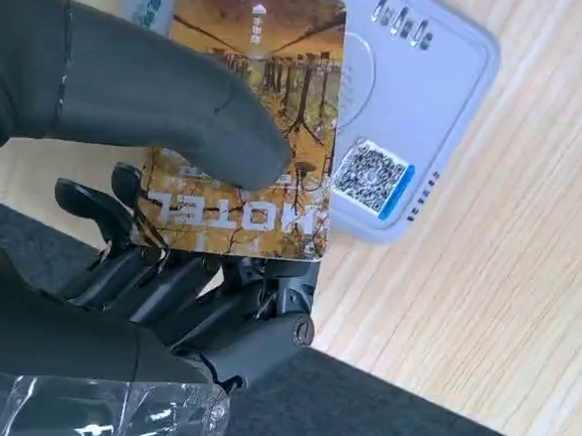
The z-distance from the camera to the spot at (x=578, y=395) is 22.1 centimetres.
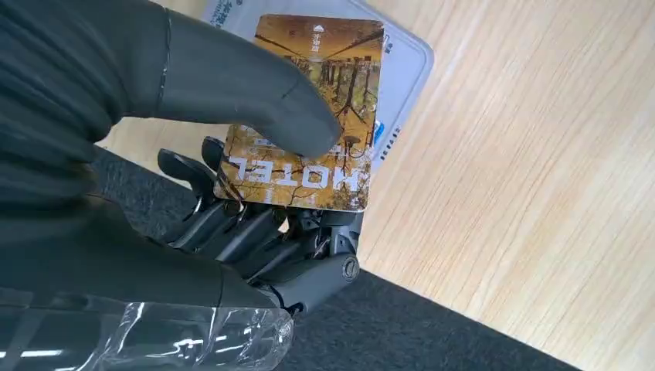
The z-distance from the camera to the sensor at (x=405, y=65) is 19.7 centimetres.
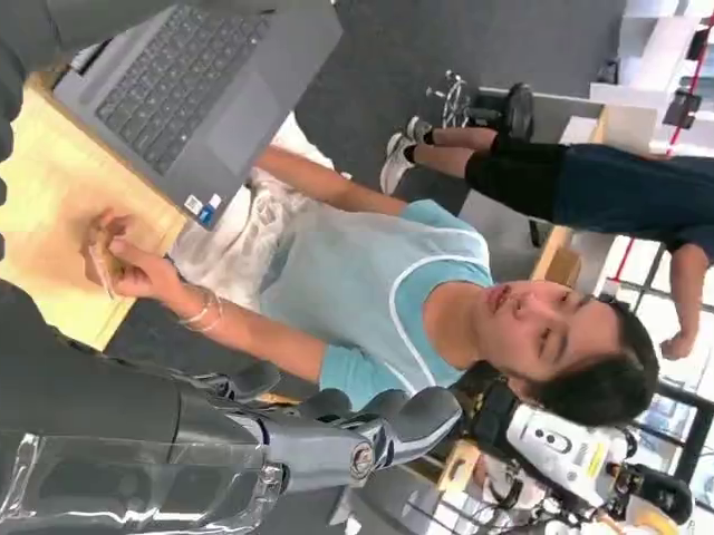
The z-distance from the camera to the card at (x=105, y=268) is 49.2 centimetres.
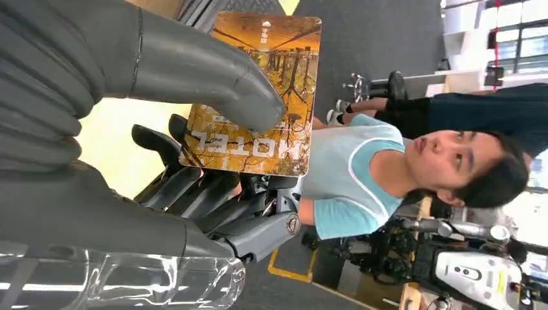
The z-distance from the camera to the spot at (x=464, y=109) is 174.2 centimetres.
